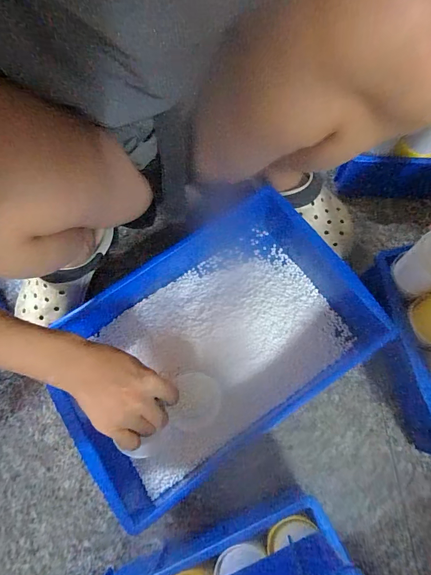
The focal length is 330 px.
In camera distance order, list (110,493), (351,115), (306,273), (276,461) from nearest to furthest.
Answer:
(351,115) → (110,493) → (276,461) → (306,273)

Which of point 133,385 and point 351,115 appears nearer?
point 351,115

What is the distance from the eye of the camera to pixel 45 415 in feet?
1.706

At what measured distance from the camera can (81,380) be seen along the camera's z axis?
1.081 ft

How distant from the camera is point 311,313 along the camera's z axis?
523 millimetres

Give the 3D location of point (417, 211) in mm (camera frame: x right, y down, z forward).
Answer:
(323, -122, 535)

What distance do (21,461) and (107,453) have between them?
0.648 ft

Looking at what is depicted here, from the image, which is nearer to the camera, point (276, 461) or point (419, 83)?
point (419, 83)

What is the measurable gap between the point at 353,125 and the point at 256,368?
1.122 feet

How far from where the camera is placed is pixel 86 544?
47.0 cm

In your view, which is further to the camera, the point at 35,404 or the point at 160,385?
the point at 35,404

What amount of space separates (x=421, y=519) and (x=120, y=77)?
2.060ft

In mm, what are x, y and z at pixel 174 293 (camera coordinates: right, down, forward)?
(-66, 10, 536)

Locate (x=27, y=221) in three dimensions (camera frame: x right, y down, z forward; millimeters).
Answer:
(-119, -41, 211)

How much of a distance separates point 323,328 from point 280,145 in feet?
1.059

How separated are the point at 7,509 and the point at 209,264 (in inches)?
18.69

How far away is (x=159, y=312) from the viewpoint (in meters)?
0.521

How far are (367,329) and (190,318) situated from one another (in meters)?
0.256

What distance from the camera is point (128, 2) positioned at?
18.8cm

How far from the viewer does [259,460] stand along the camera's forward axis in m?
0.481

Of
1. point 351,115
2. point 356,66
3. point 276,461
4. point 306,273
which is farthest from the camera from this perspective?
point 306,273

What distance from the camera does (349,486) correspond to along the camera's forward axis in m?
0.473

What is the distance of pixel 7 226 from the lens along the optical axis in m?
0.200
